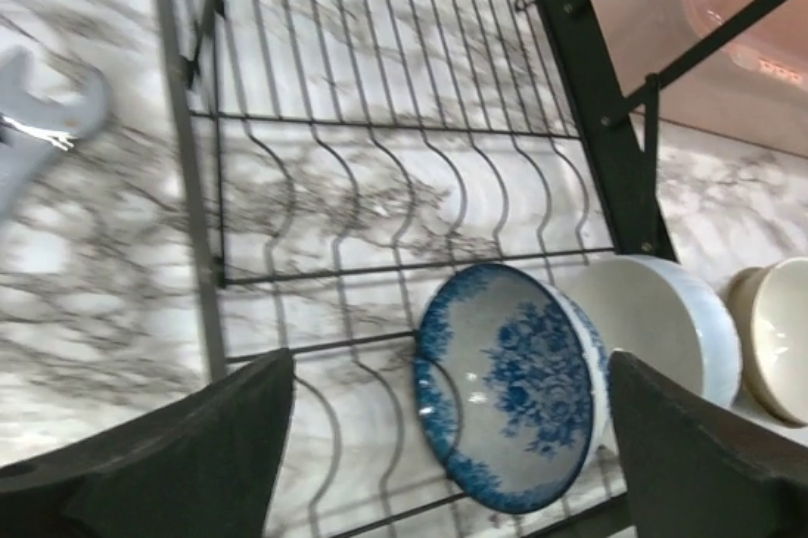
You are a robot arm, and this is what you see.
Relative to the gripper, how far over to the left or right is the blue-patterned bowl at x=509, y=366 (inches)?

right by 1.0in

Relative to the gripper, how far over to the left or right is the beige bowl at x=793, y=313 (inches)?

right by 9.9in

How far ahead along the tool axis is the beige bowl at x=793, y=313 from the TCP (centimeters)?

~18.9cm

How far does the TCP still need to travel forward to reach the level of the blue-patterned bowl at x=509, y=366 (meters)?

~0.090m

